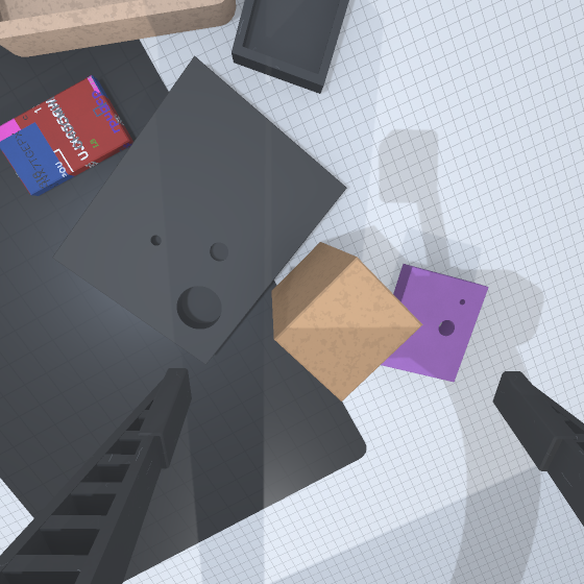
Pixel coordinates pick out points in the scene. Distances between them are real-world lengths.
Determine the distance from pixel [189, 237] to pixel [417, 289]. 161mm
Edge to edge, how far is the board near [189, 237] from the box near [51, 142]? 5mm
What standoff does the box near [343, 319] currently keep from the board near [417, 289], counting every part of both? 27mm
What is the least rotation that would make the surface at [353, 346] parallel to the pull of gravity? 90°
